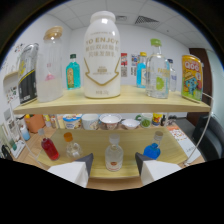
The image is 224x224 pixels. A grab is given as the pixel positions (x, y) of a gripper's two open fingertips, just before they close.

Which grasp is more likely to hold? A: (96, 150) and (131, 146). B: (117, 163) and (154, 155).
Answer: A

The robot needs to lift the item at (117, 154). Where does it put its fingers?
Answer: [[102, 150], [125, 150]]

